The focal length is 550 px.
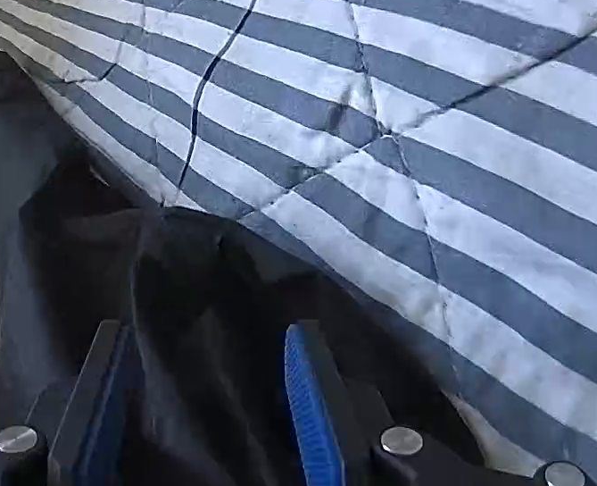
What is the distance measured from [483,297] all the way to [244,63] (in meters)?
0.124

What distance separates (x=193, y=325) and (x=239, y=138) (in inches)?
2.91

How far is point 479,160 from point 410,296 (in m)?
0.040

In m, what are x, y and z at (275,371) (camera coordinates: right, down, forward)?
(-0.006, 0.036, 0.154)

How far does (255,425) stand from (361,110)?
9.5cm

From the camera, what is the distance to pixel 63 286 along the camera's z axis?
0.633 ft

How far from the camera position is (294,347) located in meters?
0.113

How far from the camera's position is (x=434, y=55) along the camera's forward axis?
149mm

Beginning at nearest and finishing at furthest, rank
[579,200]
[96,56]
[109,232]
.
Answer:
1. [579,200]
2. [109,232]
3. [96,56]

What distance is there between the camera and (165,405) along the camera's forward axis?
14.6 cm

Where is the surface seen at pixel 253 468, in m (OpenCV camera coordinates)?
(-0.010, 0.060, 0.139)

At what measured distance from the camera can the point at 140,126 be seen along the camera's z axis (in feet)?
0.797

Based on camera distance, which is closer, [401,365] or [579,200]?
[579,200]

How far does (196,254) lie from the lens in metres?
0.167

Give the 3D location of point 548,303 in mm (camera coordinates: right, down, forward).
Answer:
(59, 15, 121)

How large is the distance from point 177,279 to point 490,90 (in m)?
0.104

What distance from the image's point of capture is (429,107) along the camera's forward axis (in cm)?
14.8

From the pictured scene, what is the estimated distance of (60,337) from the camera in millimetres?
179

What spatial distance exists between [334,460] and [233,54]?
6.57 inches

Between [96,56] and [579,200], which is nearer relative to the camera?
[579,200]

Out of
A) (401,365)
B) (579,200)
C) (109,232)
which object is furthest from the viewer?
(109,232)

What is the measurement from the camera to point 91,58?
11.29 inches

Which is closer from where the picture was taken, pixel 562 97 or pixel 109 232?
pixel 562 97
